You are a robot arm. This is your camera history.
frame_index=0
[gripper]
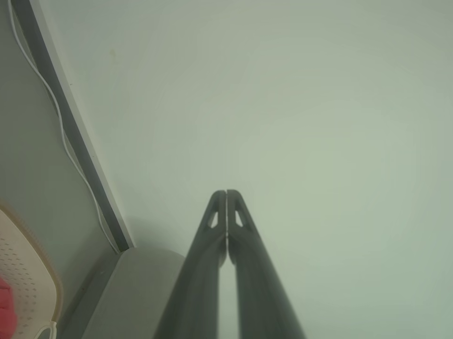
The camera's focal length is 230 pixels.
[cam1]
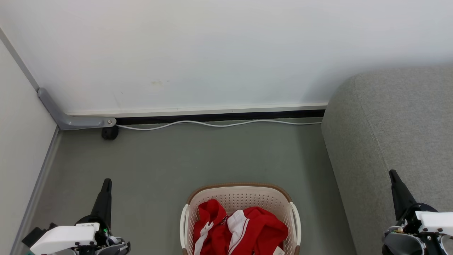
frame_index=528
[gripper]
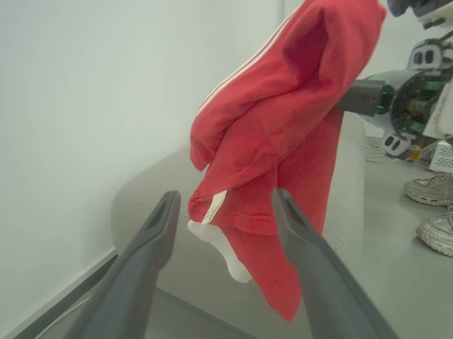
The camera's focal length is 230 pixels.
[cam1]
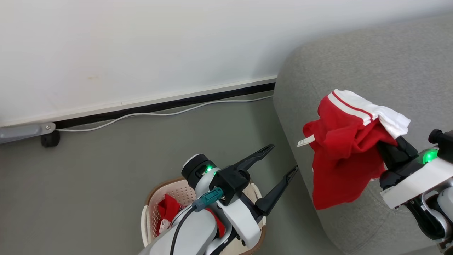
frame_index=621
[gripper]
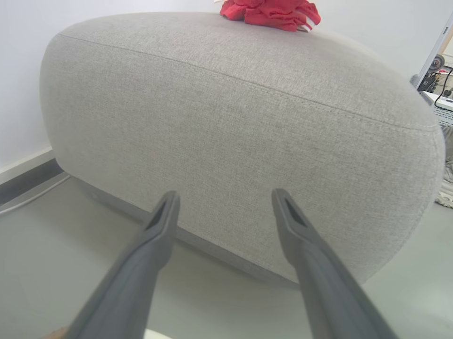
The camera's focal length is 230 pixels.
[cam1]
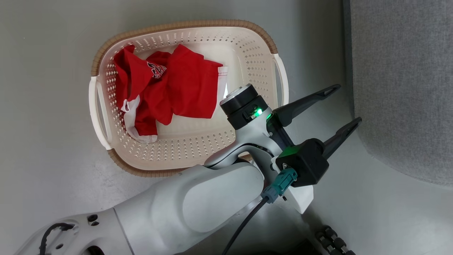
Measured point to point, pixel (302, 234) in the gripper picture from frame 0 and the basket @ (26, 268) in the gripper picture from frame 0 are 0.71 metres apart.
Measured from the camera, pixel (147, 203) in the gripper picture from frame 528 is 0.50 metres away.
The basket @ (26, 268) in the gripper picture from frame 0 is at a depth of 0.41 metres.
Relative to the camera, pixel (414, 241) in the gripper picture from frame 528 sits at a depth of 0.74 metres.
